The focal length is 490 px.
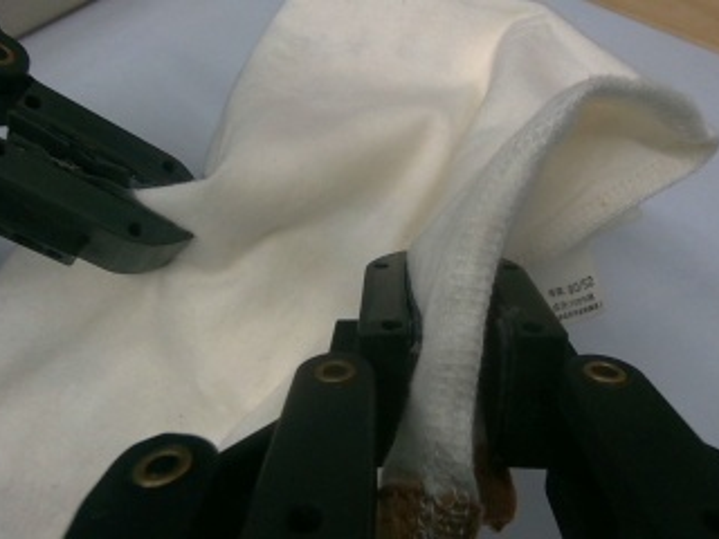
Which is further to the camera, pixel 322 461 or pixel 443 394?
pixel 443 394

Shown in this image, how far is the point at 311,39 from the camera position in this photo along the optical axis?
0.136 m

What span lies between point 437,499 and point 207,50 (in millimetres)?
283

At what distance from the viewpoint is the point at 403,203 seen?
0.102 metres

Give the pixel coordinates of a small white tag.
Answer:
[574,297]

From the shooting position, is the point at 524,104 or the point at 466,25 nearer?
the point at 524,104

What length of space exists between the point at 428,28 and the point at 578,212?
2.73 inches

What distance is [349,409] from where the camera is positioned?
0.061 metres

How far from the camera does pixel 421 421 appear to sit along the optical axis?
3.01 inches

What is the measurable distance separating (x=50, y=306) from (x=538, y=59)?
19.1 centimetres

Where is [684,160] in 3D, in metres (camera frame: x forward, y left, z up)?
(0.095, -0.067, 0.022)

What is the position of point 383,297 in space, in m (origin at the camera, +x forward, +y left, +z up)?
(0.085, -0.004, -0.005)

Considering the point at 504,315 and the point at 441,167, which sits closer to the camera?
the point at 504,315

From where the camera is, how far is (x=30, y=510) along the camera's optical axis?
16.0 cm

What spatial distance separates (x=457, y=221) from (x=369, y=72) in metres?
0.057

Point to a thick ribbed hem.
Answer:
(502, 212)

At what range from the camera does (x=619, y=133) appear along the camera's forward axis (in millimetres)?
97

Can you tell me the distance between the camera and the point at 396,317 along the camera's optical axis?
7.9cm

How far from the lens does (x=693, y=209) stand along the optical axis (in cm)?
19.2
